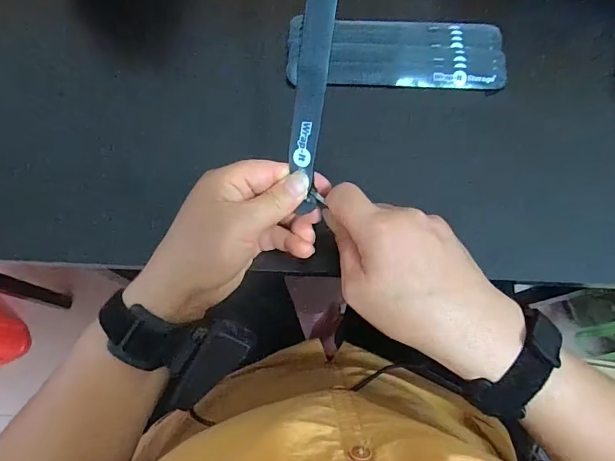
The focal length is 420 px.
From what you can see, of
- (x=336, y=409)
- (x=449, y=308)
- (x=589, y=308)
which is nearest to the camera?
(x=449, y=308)

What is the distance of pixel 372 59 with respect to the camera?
393 mm

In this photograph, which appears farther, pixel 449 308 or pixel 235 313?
pixel 235 313

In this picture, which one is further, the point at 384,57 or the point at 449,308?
the point at 384,57

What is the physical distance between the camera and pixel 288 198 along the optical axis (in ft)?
0.973

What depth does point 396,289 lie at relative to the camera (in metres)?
0.251

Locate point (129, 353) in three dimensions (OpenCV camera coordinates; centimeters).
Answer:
(-11.2, 7.8, 26.5)

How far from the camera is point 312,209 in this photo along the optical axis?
305 millimetres

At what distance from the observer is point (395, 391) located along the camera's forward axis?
13.77 inches

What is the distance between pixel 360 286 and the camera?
25.8 cm

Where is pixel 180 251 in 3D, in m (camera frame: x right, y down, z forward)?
(-0.081, 0.013, 0.269)

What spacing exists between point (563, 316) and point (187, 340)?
3.303 feet

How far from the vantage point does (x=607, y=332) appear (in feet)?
2.860

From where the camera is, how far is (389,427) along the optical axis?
0.843 feet

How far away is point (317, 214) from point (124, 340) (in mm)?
151

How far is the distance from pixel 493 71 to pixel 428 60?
0.061 meters

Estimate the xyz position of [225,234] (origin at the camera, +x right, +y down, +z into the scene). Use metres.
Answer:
(-0.052, 0.003, 0.269)

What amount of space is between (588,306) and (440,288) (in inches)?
34.97

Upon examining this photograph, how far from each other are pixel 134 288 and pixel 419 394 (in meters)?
0.236

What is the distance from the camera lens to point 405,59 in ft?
1.294

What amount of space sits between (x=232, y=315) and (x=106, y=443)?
0.228 metres

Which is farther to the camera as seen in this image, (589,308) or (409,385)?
(589,308)

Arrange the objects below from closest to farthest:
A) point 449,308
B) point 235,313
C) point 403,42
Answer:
point 449,308 < point 403,42 < point 235,313
